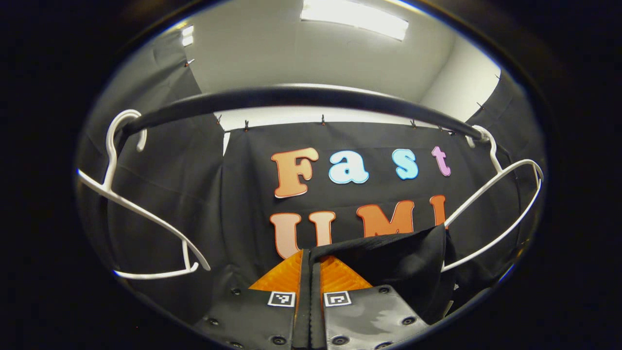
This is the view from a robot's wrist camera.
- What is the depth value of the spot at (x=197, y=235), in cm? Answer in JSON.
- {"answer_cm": 45.7}
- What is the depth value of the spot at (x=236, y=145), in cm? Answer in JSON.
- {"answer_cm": 81.8}
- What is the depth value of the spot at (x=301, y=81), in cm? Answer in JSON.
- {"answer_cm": 141.0}
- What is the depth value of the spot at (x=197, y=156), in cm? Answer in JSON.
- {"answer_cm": 57.2}
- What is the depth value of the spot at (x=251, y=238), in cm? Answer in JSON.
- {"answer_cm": 62.8}
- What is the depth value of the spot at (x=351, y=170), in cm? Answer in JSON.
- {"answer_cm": 69.9}
